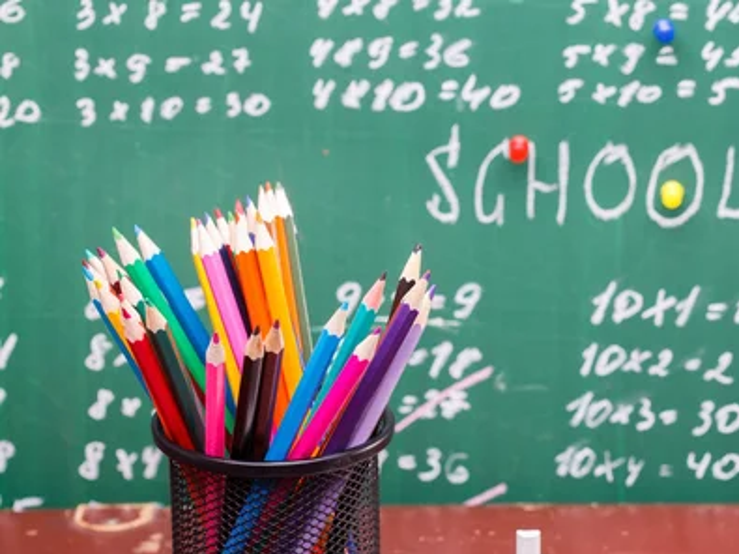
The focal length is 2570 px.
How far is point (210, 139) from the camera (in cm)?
121.4
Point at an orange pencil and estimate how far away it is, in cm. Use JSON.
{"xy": [277, 304], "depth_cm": 103.8}
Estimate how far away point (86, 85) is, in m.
1.203
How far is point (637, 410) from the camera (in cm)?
127.3
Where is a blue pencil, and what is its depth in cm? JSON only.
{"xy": [307, 388], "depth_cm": 102.2}
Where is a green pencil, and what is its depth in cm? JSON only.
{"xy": [294, 272], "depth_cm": 106.2}
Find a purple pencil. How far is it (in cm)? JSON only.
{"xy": [328, 500], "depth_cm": 104.3}
